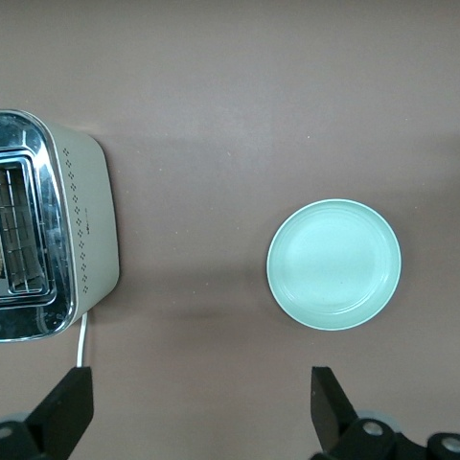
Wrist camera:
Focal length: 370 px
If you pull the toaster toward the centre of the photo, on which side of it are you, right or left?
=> right
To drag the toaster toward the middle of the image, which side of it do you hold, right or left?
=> right
